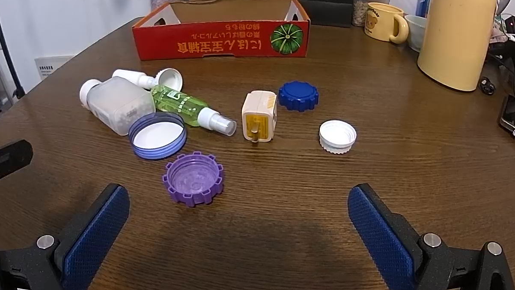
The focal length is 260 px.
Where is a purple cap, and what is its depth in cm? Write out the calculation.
Pixel: (194, 179)
Endpoints: (163, 184), (223, 174)
Span in pixels = √((223 − 163)² + (184 − 174)²) = 61 px
Actual span ≈ 5.3 cm
Depth = focal length × actual span ÷ span in pixels = 260 × 5.3 ÷ 61 = 22.6 cm
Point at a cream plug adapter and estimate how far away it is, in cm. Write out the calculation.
Pixel: (259, 114)
Endpoints: (258, 90), (258, 142)
Span in pixels = 142 − 90 = 52 px
Actual span ≈ 5.6 cm
Depth = focal length × actual span ÷ span in pixels = 260 × 5.6 ÷ 52 = 28.0 cm
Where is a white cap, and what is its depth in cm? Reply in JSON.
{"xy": [337, 136], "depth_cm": 25.9}
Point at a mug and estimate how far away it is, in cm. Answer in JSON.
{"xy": [385, 22], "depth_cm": 51.4}
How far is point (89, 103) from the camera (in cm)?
30.8
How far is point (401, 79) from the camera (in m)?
0.387
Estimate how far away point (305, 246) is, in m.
0.178
